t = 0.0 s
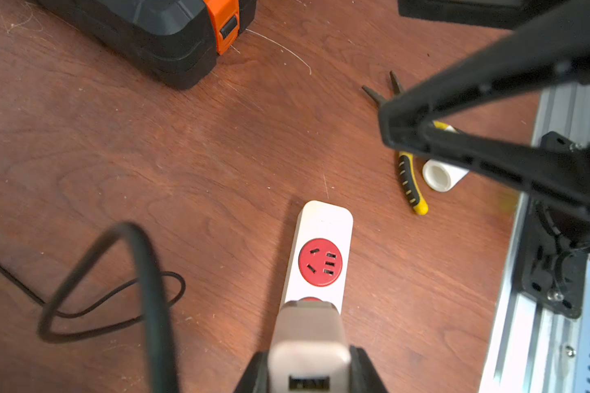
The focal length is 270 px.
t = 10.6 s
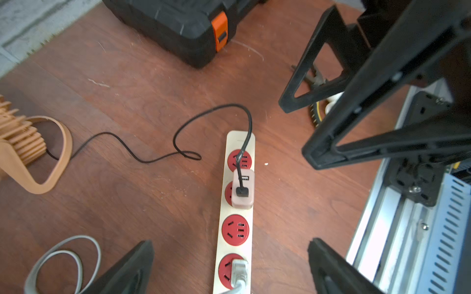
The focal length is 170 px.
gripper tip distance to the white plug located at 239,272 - 0.131 metres
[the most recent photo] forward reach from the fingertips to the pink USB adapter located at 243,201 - 0.090 metres
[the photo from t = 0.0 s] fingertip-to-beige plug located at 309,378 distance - 0.012 metres
